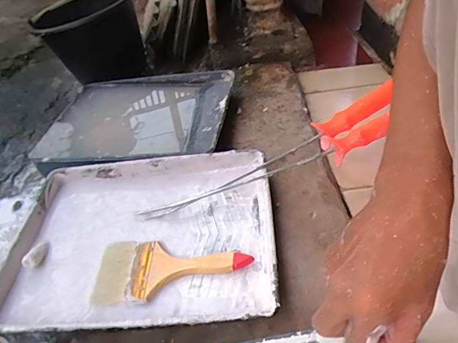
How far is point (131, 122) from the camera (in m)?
0.727
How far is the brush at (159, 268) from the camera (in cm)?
49.0
